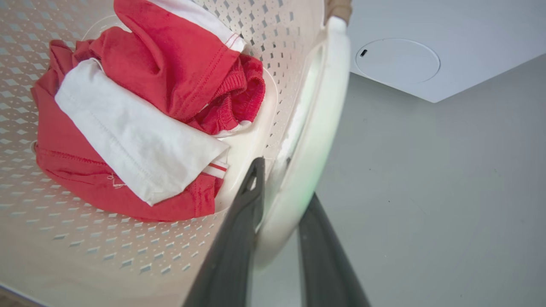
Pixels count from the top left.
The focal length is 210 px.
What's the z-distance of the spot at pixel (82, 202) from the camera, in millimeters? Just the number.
195
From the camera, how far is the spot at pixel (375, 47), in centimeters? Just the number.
29.6
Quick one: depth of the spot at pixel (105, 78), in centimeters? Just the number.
18.2
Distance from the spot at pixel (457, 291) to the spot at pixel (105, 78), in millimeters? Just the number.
600
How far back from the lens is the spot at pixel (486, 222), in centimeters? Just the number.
37.3
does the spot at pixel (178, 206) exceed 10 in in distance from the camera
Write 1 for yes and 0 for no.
0
